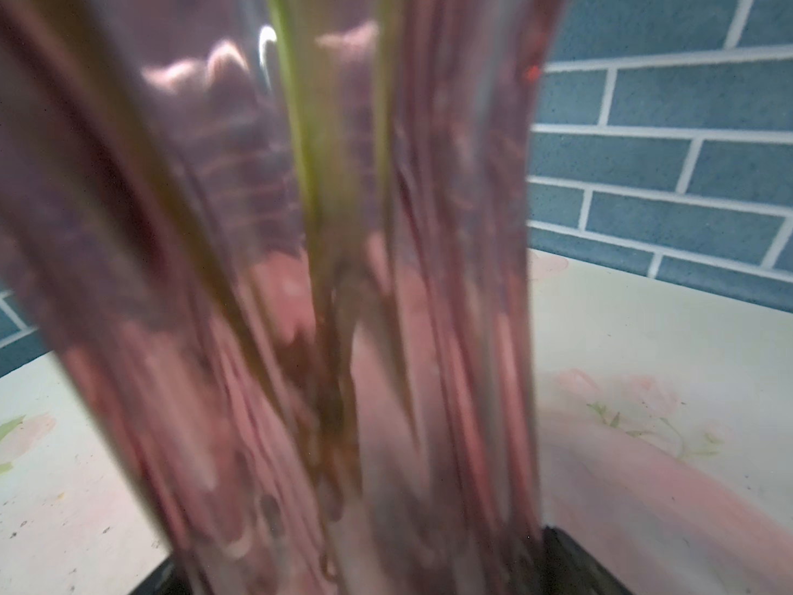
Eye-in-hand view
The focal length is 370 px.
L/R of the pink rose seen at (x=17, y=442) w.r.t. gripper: Left
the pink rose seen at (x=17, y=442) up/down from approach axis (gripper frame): 4.0 inches down
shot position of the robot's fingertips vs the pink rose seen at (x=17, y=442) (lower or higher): Lower
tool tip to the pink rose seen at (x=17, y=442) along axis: 6.2 inches
